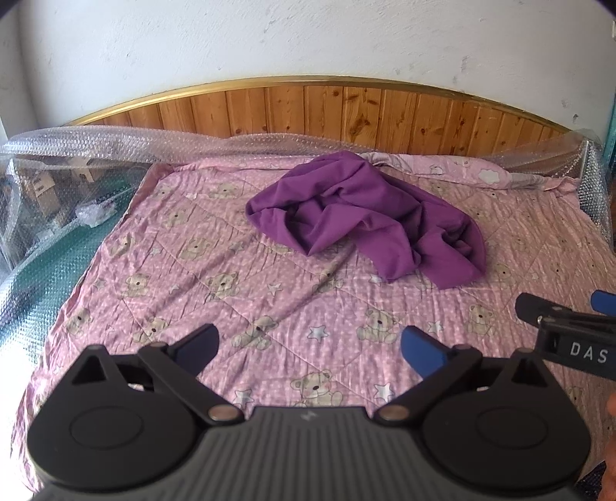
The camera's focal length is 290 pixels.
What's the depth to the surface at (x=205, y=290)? The distance from the camera to the surface at (x=205, y=290) is 44.9 centimetres.
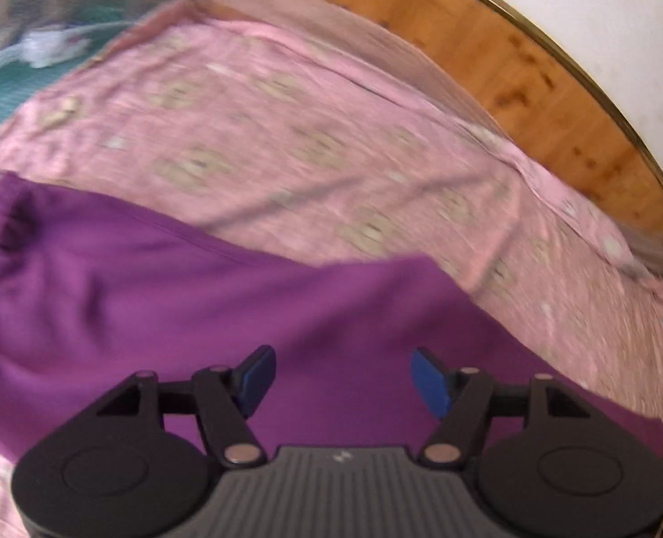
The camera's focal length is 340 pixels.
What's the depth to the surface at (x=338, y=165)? The distance from the camera to the surface at (x=338, y=165) is 33.8 centimetres.
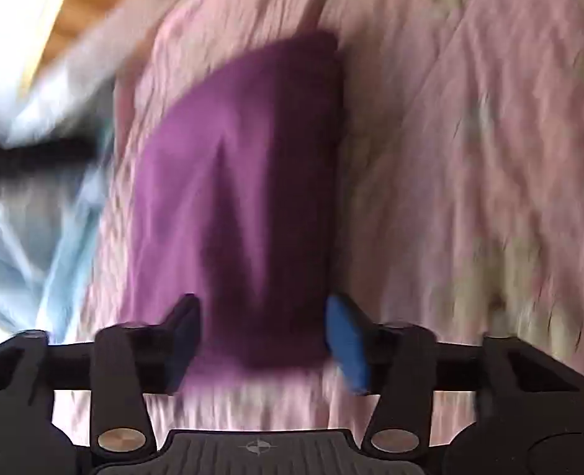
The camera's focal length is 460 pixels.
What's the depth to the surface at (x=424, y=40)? The distance from the camera to the surface at (x=424, y=40) is 24.1 centimetres.
